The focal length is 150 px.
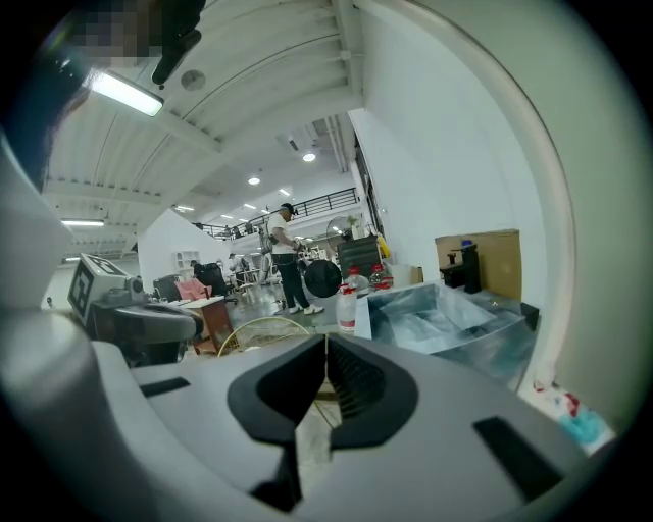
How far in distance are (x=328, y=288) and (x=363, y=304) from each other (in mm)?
1268

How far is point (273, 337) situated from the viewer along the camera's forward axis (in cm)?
165.7

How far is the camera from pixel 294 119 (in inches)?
57.33

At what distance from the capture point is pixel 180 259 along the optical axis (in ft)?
12.886

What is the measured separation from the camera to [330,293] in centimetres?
187.9

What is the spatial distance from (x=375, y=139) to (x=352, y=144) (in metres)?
4.398

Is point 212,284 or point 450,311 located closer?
point 450,311

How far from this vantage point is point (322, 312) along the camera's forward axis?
203.1 cm

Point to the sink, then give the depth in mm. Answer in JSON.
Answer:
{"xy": [449, 316], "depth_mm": 520}

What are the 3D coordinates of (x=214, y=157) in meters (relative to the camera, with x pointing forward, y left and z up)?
(1.687, 1.547, 1.419)

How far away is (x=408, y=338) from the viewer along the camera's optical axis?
497 mm

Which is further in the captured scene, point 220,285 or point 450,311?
point 220,285

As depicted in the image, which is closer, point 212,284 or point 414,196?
point 414,196

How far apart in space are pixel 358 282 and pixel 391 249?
3.650 ft

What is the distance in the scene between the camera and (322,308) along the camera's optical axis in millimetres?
2122

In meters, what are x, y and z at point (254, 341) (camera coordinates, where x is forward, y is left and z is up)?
(1.695, 0.867, -1.050)

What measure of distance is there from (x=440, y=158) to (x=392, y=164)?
0.843 metres

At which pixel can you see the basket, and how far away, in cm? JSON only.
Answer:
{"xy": [268, 331], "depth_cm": 182.0}

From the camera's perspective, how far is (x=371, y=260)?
1.708 meters
